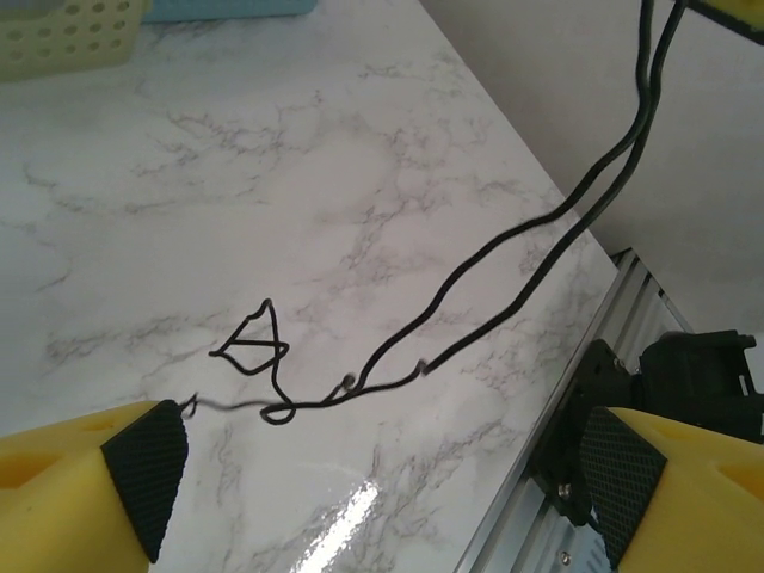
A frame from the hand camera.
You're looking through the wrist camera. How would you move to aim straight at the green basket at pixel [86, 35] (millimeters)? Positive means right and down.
-183, -69

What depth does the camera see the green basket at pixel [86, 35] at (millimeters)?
278

